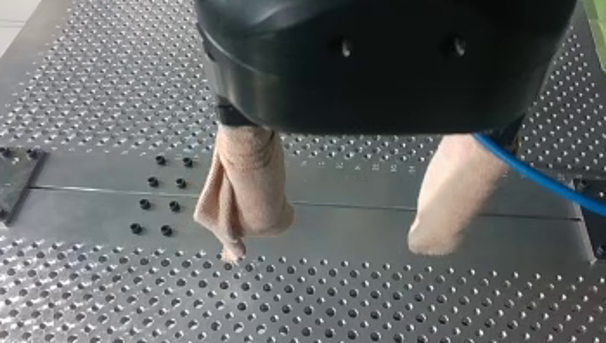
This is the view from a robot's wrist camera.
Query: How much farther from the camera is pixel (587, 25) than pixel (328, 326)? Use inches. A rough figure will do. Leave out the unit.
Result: 11
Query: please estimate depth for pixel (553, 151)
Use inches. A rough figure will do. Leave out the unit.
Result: 23
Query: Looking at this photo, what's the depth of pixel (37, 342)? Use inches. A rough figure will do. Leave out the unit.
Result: 18
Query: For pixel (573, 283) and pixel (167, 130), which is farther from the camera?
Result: pixel (167, 130)
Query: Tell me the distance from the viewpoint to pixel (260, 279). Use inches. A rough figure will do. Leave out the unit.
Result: 19
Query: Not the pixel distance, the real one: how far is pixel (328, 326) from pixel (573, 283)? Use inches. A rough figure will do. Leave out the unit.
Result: 9
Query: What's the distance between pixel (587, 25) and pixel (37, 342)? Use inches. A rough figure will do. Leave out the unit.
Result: 30
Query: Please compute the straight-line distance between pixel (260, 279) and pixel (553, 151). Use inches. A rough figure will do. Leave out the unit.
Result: 14
